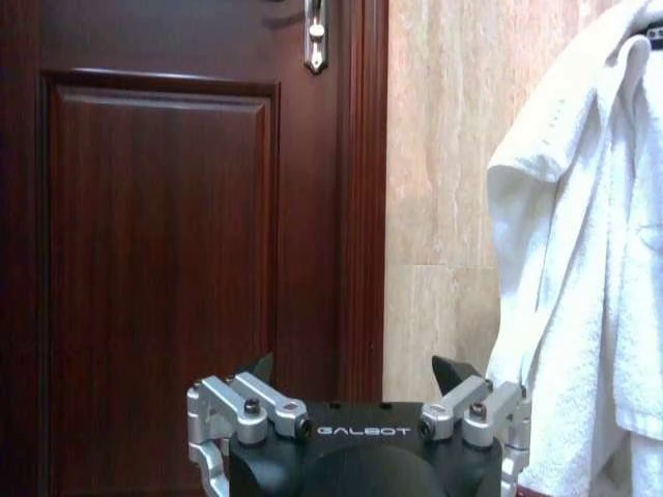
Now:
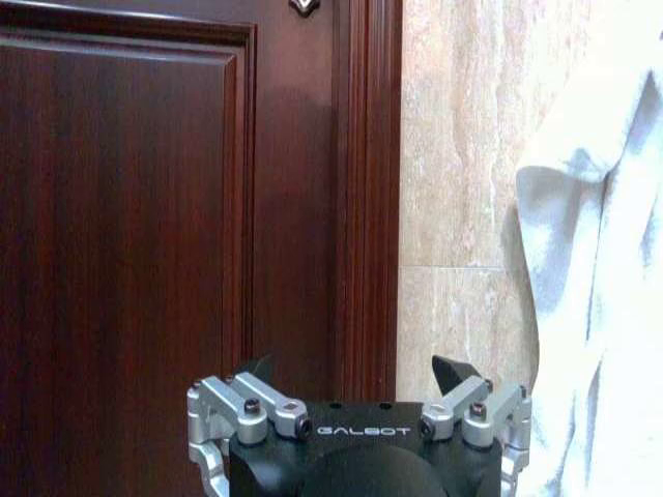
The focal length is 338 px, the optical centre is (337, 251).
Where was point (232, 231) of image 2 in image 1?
[260, 239]
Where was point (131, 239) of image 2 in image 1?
[184, 246]
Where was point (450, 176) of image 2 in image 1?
[423, 198]
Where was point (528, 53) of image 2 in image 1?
[482, 105]
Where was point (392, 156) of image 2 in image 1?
[380, 185]
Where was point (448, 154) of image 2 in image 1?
[422, 182]
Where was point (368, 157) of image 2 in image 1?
[362, 186]
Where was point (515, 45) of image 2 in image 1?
[472, 100]
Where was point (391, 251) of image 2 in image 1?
[379, 253]
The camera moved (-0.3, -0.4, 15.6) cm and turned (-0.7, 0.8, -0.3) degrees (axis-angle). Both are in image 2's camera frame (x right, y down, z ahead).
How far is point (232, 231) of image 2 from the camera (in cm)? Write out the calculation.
Match in image 1: (260, 239)
Lens distortion: small
Without the rotation = (260, 239) rotated by (0.7, -0.8, 0.3) degrees = (255, 234)
Shift in x = 255 - 232 = 23 px
Pixels from centre = 255 - 337 = -82 px
Depth = (focal length · move right - pixels from centre · move ahead) / shift = (338 · (-0.3) - (-82) · 15.6) / 23 = (-101.4 - (-1279.2)) / 23 = 1177.8 / 23 = 51.2 cm
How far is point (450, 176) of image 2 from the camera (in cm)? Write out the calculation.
Match in image 1: (423, 198)
Lens distortion: small, but non-square pixels can throw off triangulation
Depth by eye ≈ 43.9 cm
